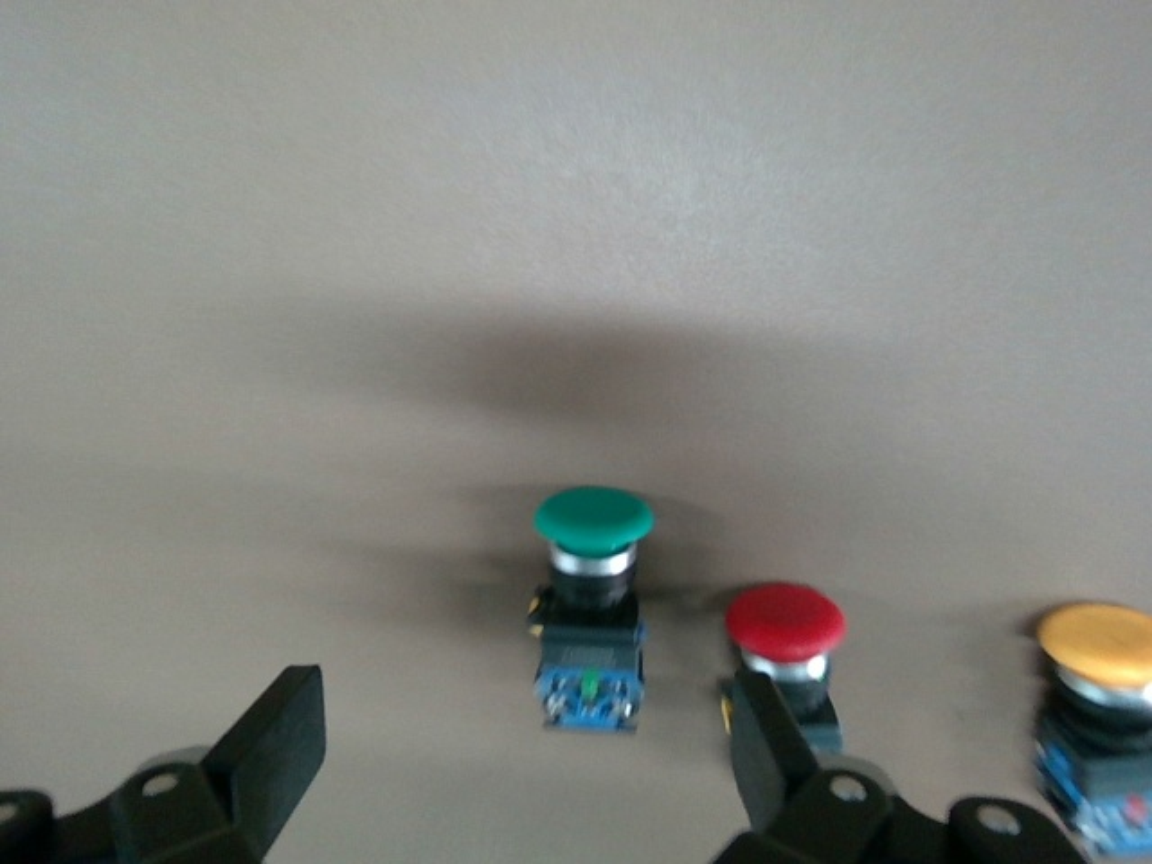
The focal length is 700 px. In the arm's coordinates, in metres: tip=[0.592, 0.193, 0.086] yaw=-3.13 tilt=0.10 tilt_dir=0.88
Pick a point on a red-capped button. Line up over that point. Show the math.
Red-capped button: at (785, 647)
Going straight down, the gripper lands at: (558, 579)
Error right in the picture: about 0.073 m
Error up in the picture: about -0.021 m
Picture right, in the arm's axes = (cos(yaw), sin(yaw)) = (cos(-3.13), sin(-3.13)) = (-1.000, -0.012)
Picture up, in the arm's axes = (-sin(yaw), cos(yaw)) = (0.012, -1.000)
Move = error right * picture right + error up * picture up = 0.073 * (-1.000, -0.012) + (-0.021) * (0.012, -1.000) = (-0.073, 0.020) m
New position = tip + move = (0.592, 0.193) + (-0.073, 0.020) = (0.519, 0.213) m
Length of the move = sqrt((-0.073)^2 + 0.020^2) = 0.076 m
Already lined up (within 0.02 m)? 0.076 >= 0.02, so no
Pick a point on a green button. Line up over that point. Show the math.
Green button: at (591, 614)
Going straight down, the gripper lands at: (558, 579)
Error right in the picture: about 0.010 m
Error up in the picture: about -0.012 m
Picture right, in the arm's axes = (cos(yaw), sin(yaw)) = (cos(-3.13), sin(-3.13)) = (-1.000, -0.012)
Picture up, in the arm's axes = (-sin(yaw), cos(yaw)) = (0.012, -1.000)
Move = error right * picture right + error up * picture up = 0.010 * (-1.000, -0.012) + (-0.012) * (0.012, -1.000) = (-0.010, 0.012) m
New position = tip + move = (0.592, 0.193) + (-0.010, 0.012) = (0.582, 0.205) m
Length of the move = sqrt((-0.010)^2 + 0.012^2) = 0.016 m
Already lined up (within 0.02 m)? 0.016 < 0.02, so yes
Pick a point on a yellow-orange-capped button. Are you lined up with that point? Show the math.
Yellow-orange-capped button: at (1098, 695)
Going straight down, the gripper lands at: (558, 579)
Error right in the picture: about 0.177 m
Error up in the picture: about -0.040 m
Picture right, in the arm's axes = (cos(yaw), sin(yaw)) = (cos(-3.13), sin(-3.13)) = (-1.000, -0.012)
Picture up, in the arm's axes = (-sin(yaw), cos(yaw)) = (0.012, -1.000)
Move = error right * picture right + error up * picture up = 0.177 * (-1.000, -0.012) + (-0.040) * (0.012, -1.000) = (-0.177, 0.038) m
New position = tip + move = (0.592, 0.193) + (-0.177, 0.038) = (0.415, 0.231) m
Length of the move = sqrt((-0.177)^2 + 0.038^2) = 0.181 m
Lined up (within 0.02 m)? 0.181 >= 0.02, so no
